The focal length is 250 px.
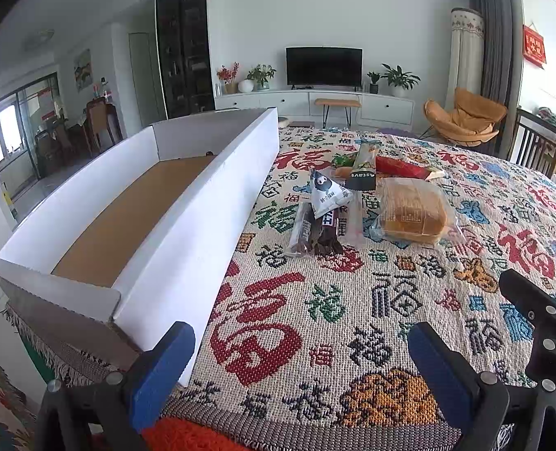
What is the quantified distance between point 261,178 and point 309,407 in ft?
1.070

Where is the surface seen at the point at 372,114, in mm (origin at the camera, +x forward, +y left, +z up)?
(2526, -1032, 1286)

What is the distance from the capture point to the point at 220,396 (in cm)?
15.2

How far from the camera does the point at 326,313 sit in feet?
0.679

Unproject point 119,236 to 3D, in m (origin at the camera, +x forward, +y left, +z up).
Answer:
(0.328, 0.241, -0.011)

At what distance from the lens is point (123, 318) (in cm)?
10.3

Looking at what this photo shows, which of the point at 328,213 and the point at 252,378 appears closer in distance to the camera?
the point at 252,378

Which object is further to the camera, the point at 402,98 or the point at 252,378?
the point at 402,98

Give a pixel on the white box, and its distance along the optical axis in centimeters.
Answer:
(197, 231), 19.1 centimeters

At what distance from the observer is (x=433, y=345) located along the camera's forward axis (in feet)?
0.247

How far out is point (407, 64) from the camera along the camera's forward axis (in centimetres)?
220.5

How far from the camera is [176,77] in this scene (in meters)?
2.824

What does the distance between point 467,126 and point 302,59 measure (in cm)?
195.1

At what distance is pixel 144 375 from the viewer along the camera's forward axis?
0.209 feet

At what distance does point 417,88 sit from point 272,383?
10.555 feet

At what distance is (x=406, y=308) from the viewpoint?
200 mm

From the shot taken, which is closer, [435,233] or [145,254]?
[145,254]

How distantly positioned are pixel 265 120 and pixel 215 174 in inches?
8.75

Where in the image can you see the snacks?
(340, 210)
